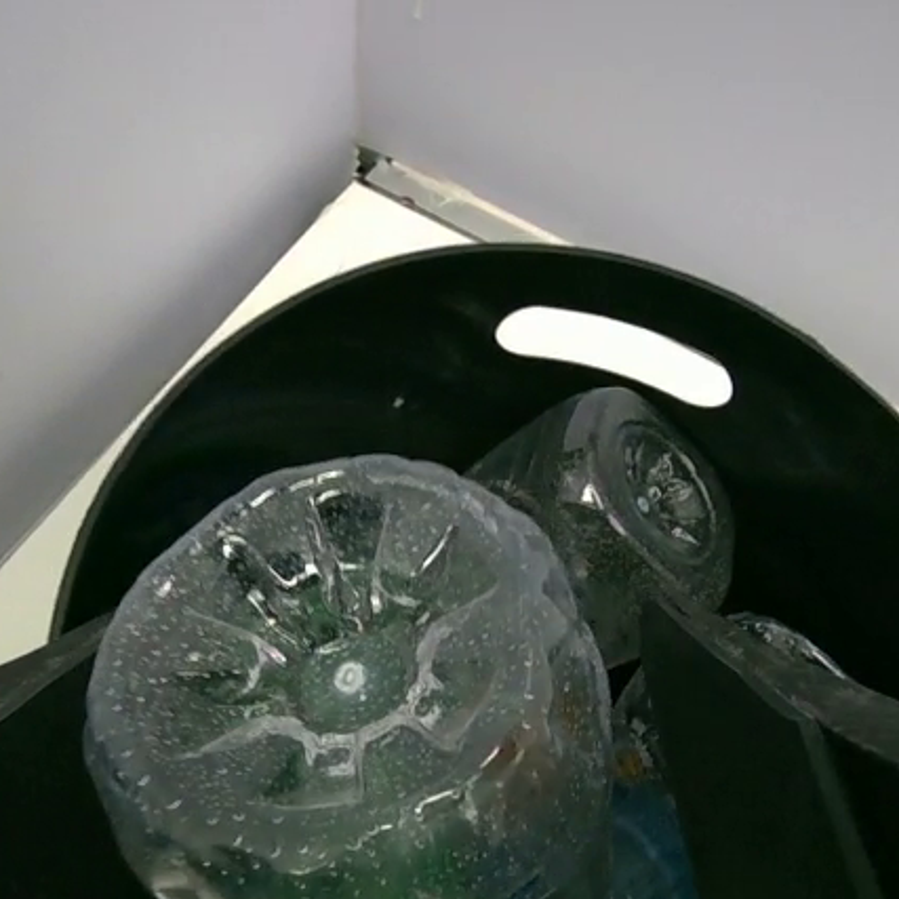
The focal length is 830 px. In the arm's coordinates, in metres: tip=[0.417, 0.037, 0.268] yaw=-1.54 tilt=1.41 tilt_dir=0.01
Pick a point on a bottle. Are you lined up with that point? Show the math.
Bottle: pixel (348, 695)
Where the gripper would land if lowered straight down: (413, 606)
Gap right in the image ≈ -0.011 m
Gap up in the image ≈ -0.027 m
Image right, in the arm's axes = (cos(yaw), sin(yaw)) = (cos(-1.54), sin(-1.54)) = (0.031, -1.000)
Image up, in the arm's axes = (-sin(yaw), cos(yaw)) = (1.000, 0.031)
Move = gap right × image right + gap up × image up = -0.011 × (0.031, -1.000) + (-0.027) × (1.000, 0.031) = (-0.027, 0.010) m
New position = tip + move = (0.417, 0.037) + (-0.027, 0.010) = (0.390, 0.047) m
Length of the move = √((-0.027)² + 0.010²) = 0.029 m
Lined up (within 0.02 m)? 0.029 ≥ 0.02, so no
